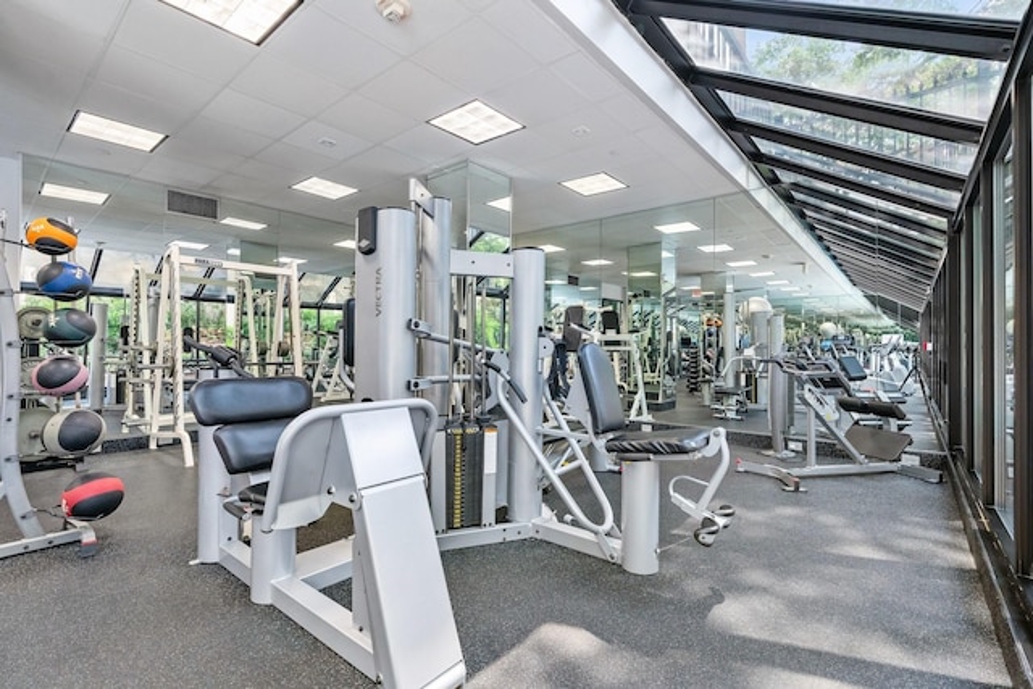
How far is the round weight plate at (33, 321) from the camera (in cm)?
388.0
